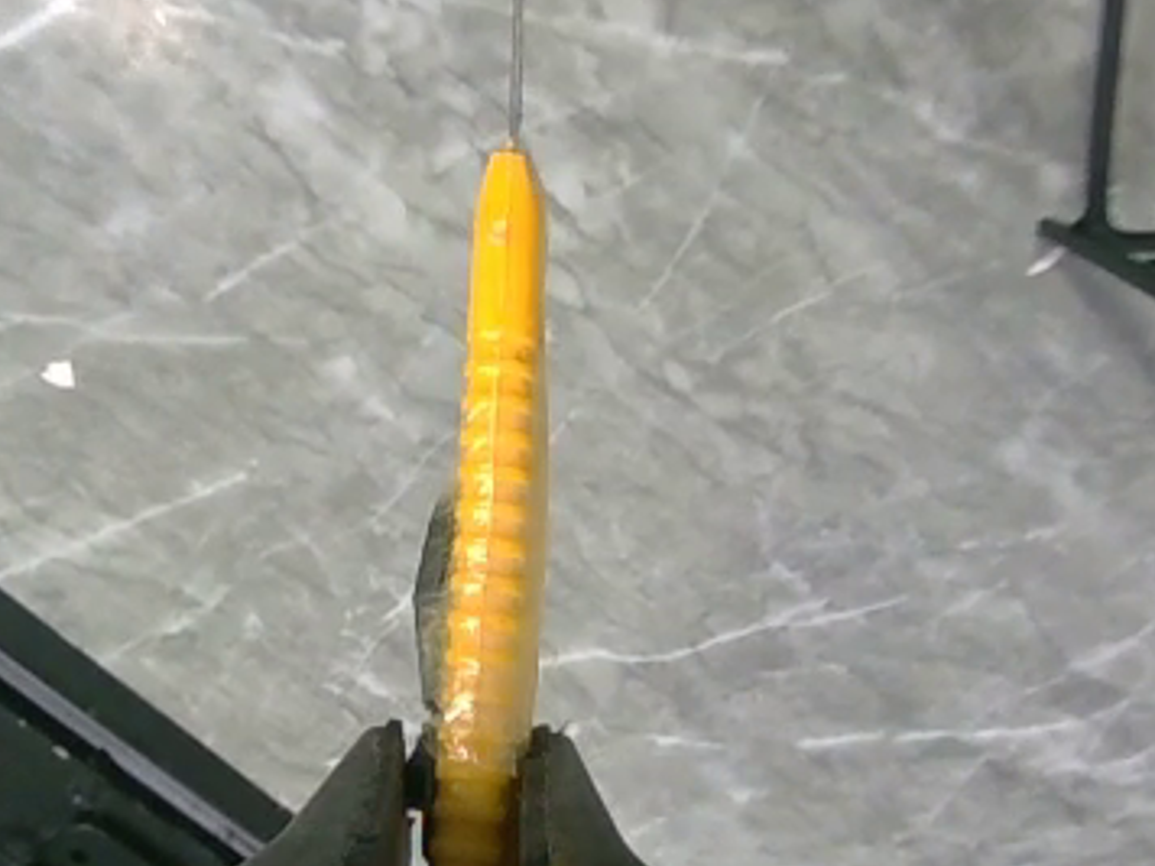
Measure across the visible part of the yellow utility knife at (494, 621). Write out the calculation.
Actual span ≈ 1.0 cm
Edges: (446, 618), (540, 625)
Span in pixels = √((540 - 446)² + (625 - 618)²) = 94 px
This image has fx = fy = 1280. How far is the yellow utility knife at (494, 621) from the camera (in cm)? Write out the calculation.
Distance = focal length × actual span / span in pixels = 1280 × 1.0 / 94 = 13.6 cm
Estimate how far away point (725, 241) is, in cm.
32.2
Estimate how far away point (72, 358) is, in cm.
35.4
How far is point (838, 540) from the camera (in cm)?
35.9
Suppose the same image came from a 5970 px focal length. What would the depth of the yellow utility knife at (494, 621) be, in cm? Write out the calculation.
Distance = focal length × actual span / span in pixels = 5970 × 1.0 / 94 = 63.5 cm
